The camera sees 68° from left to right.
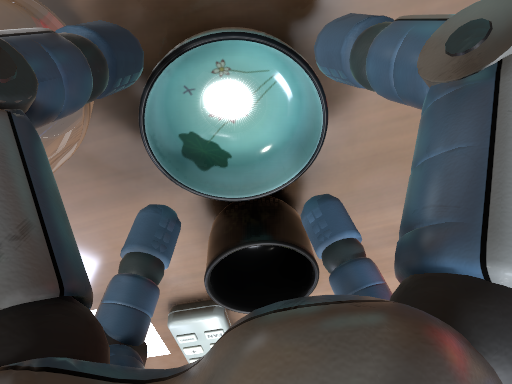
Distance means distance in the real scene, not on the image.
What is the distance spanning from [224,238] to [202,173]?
0.116 ft

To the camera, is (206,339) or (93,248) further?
(206,339)

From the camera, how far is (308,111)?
0.583 feet

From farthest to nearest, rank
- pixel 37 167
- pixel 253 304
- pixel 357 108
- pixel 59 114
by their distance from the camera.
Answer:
1. pixel 253 304
2. pixel 357 108
3. pixel 59 114
4. pixel 37 167

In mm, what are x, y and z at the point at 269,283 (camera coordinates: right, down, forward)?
(8, 57, 235)

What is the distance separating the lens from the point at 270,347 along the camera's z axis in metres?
0.033

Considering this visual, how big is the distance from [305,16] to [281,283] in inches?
5.84

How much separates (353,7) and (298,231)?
11.0 cm

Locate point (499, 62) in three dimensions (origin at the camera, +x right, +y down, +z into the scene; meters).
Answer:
(0.042, -0.022, 0.065)

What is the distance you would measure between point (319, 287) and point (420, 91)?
0.234 metres

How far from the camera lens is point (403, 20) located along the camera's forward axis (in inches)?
3.73

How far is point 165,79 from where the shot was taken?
0.538 feet

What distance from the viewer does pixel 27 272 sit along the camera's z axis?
0.166 feet

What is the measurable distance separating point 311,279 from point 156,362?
220 millimetres

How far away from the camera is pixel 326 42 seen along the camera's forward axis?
0.395 ft

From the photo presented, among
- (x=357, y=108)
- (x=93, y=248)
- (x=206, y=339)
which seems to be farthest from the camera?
(x=206, y=339)

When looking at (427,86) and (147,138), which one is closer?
(427,86)

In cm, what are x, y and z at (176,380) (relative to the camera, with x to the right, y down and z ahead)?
(-0.9, 2.2, 4.3)

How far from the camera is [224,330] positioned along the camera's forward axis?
293mm

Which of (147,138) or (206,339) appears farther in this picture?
(206,339)

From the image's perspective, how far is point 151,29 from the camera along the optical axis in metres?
0.167

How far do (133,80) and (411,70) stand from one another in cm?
8.6

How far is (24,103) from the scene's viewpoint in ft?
0.233
